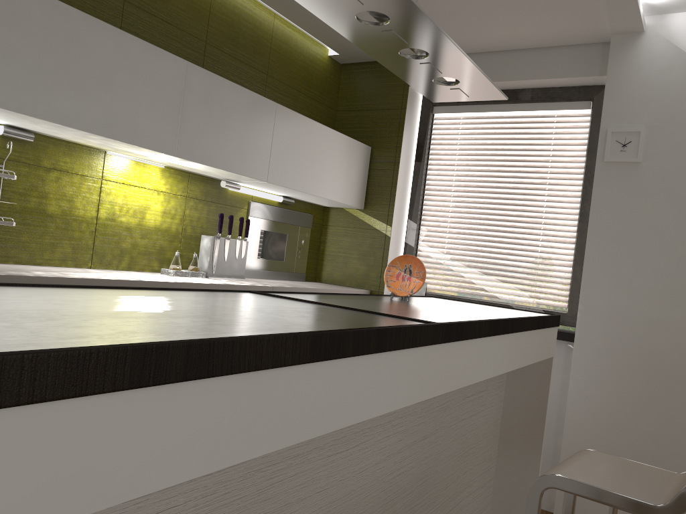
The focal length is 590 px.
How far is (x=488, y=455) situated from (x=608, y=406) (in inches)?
32.3

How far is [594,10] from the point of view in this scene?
9.79ft

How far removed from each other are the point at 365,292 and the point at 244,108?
1.53 m

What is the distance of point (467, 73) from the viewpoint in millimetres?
2127

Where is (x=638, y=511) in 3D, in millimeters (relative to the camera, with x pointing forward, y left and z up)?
(1540, -765, -661)

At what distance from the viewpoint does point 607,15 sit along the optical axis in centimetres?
302

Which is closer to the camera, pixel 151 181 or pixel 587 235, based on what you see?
pixel 151 181

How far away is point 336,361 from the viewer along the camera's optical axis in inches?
44.1

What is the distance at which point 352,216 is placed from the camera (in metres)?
4.15

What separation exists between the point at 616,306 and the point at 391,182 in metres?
1.61

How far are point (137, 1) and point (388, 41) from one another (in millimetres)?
1495

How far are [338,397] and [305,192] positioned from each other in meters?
2.45

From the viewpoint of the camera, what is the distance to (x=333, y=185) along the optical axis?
12.3 ft

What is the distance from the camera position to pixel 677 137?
3.04m

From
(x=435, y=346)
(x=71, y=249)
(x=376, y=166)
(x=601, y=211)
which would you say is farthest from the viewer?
(x=376, y=166)

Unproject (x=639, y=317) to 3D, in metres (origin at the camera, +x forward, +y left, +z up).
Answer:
(3.08, -1.54, -0.31)

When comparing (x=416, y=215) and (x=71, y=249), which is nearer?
(x=71, y=249)

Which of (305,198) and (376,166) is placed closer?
(305,198)

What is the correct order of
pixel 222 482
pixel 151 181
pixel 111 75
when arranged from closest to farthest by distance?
1. pixel 222 482
2. pixel 111 75
3. pixel 151 181

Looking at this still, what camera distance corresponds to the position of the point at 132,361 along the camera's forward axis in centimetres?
71

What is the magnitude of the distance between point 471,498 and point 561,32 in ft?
8.17

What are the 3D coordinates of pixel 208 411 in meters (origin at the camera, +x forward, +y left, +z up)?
(0.84, 0.19, -0.22)

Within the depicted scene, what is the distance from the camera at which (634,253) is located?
3.11 metres
